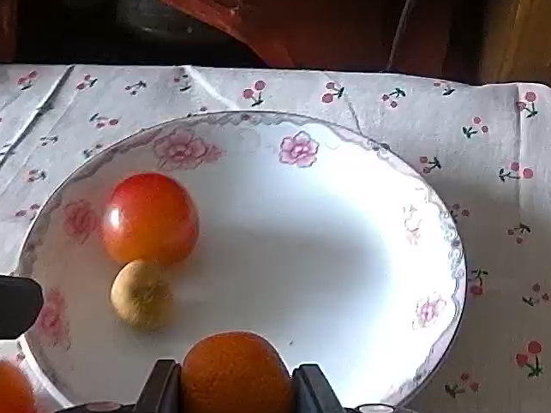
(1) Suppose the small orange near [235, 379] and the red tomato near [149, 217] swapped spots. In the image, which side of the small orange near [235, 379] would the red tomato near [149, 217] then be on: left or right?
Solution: Right.
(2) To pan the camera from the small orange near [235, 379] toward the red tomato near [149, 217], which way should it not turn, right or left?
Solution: Right.
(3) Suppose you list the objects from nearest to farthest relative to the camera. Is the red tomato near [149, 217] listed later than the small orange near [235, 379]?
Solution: Yes.
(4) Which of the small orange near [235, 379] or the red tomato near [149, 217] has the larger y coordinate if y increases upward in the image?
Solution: The red tomato.
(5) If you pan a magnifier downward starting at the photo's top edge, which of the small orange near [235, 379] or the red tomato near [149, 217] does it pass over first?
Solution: The red tomato.
